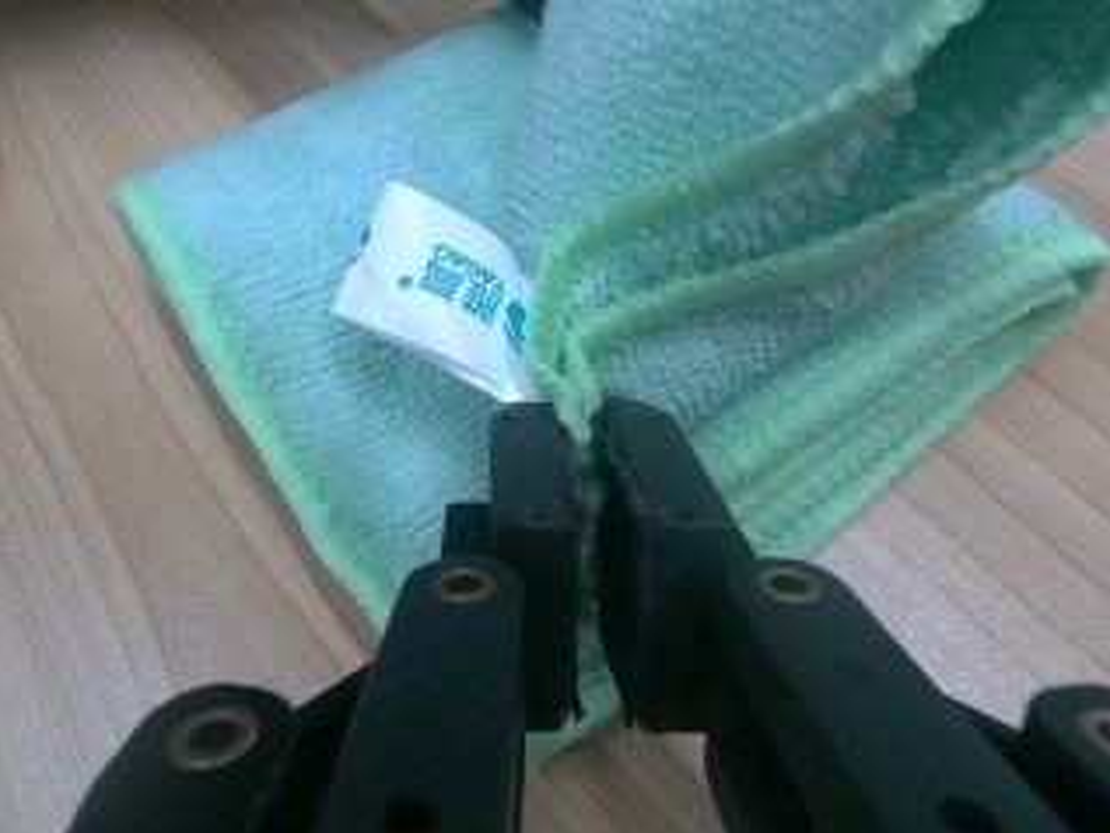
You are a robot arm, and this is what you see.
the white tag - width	2.4 centimetres.
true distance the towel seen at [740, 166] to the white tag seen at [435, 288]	3.9 centimetres.
